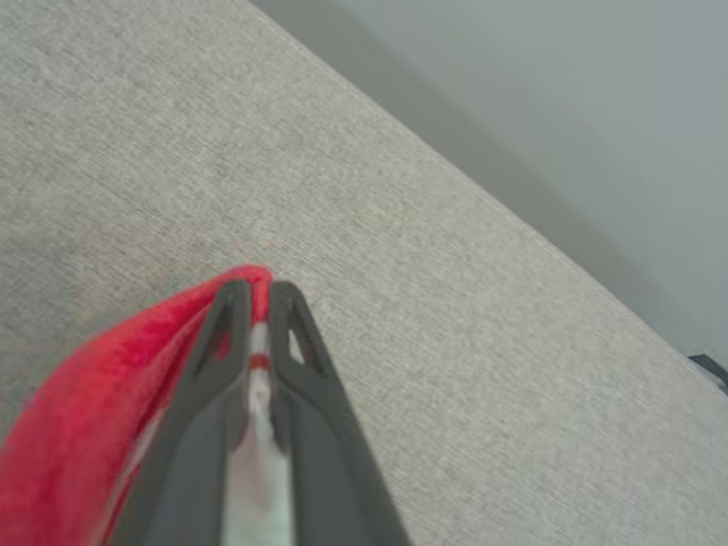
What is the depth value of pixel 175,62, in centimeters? 16.0 cm, roughly.
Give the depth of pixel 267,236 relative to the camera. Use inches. I'd say 6.6 in.
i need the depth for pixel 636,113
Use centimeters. Roughly 32.7 cm from the viewpoint.
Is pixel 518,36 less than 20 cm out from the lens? No.
